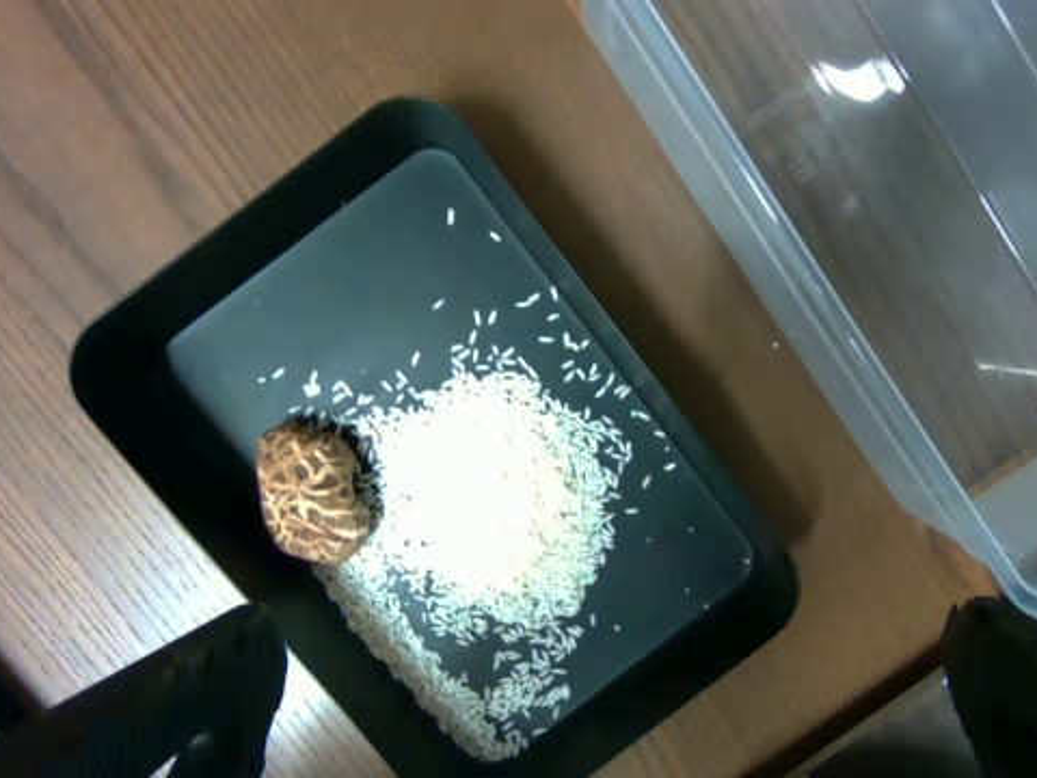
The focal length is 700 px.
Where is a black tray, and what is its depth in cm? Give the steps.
Pixel: (225, 320)
Edges: (235, 216), (634, 738)
Apparent size = sqrt((634 - 235)**2 + (738 - 216)**2) = 657 px
Actual size ~ 28.5 cm
Depth = focal length * actual size / apparent size = 700 * 28.5 / 657 = 30.4 cm
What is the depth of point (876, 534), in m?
0.341
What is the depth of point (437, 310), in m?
0.316
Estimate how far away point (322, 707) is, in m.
0.327
